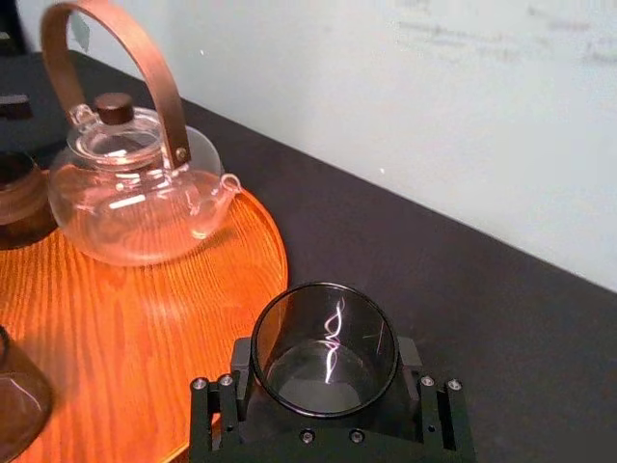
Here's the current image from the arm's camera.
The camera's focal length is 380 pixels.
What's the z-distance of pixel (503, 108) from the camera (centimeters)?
Maybe 31.7 centimeters.
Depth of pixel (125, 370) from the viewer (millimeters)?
254 millimeters or so.
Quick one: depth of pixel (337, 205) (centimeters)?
It's 40.3 centimeters away.
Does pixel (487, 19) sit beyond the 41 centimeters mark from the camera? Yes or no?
no
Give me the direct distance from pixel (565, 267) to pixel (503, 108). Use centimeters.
approx 16.1 centimeters
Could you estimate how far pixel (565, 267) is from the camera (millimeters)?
Roughly 353 millimeters from the viewpoint.
